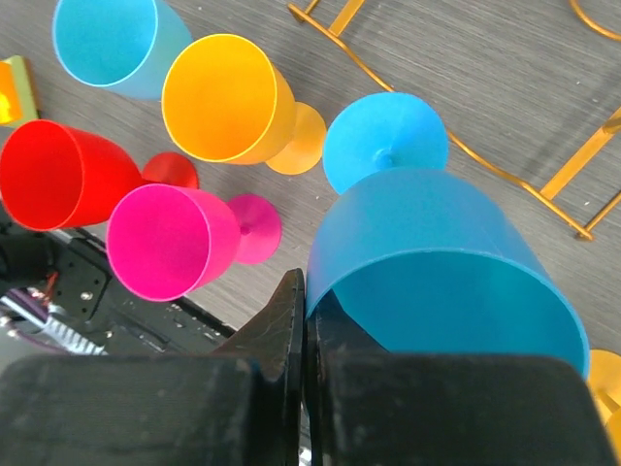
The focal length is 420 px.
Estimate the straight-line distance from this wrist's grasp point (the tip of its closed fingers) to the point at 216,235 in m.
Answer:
0.159

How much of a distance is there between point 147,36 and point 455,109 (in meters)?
0.280

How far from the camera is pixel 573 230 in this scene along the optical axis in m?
0.379

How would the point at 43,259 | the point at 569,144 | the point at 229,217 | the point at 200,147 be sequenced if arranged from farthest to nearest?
the point at 43,259
the point at 569,144
the point at 229,217
the point at 200,147

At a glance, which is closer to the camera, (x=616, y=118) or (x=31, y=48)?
(x=616, y=118)

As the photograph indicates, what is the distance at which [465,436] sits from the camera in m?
0.030

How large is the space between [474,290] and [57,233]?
0.515m

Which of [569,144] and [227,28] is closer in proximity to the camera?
[569,144]

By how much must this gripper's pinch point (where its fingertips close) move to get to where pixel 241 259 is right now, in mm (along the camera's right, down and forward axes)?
(-73, 11, 303)

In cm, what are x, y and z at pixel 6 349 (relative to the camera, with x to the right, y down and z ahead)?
(-40.1, 15.3, 55.1)

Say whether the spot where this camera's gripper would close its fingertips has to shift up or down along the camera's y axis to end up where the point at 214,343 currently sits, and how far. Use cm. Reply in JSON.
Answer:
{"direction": "down", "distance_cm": 10.7}

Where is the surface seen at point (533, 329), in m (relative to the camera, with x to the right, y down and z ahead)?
(0.067, 0.029, 0.125)

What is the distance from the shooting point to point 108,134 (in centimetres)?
48.9

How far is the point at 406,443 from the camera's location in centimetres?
3.0

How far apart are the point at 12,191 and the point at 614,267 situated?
0.518 m

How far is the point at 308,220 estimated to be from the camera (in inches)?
17.28

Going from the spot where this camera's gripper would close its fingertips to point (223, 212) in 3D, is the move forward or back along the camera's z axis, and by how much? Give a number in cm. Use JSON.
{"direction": "forward", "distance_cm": 16.8}

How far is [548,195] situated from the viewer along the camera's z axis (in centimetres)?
34.0

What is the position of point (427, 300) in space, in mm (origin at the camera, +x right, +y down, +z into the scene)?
(45, 26, 160)

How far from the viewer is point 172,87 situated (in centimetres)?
29.0

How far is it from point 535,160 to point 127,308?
46.5 centimetres

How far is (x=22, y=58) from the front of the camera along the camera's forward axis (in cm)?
49.1

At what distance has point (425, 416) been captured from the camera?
0.031 meters

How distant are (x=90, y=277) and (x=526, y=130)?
19.49 inches

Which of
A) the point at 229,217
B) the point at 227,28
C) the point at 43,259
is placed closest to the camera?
the point at 229,217

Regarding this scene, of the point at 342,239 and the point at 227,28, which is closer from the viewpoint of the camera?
the point at 342,239

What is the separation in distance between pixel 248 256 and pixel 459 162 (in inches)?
9.19
